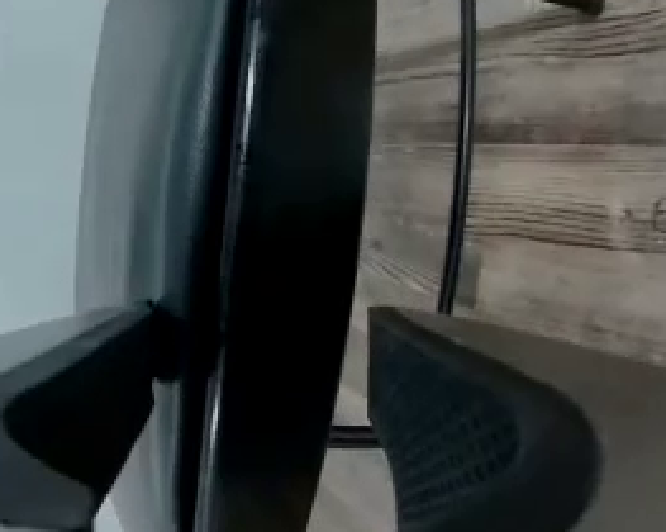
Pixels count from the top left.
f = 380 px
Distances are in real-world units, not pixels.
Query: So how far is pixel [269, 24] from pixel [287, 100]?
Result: About 0.017 m.
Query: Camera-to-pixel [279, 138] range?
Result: About 0.076 m.
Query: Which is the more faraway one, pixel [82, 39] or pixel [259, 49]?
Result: Pixel [82, 39].
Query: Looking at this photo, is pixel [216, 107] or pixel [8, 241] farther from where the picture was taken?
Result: Pixel [8, 241].
